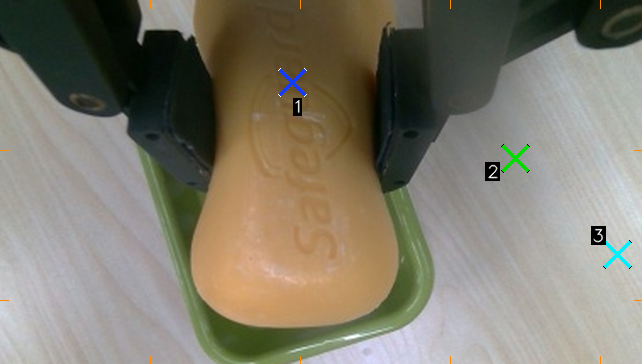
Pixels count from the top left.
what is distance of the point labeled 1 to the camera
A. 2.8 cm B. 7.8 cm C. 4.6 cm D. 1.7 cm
B. 7.8 cm
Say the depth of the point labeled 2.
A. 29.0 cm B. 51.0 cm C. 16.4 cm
C. 16.4 cm
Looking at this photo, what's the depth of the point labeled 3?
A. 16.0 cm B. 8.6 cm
A. 16.0 cm
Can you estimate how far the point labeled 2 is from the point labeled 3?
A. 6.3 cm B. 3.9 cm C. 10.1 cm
A. 6.3 cm
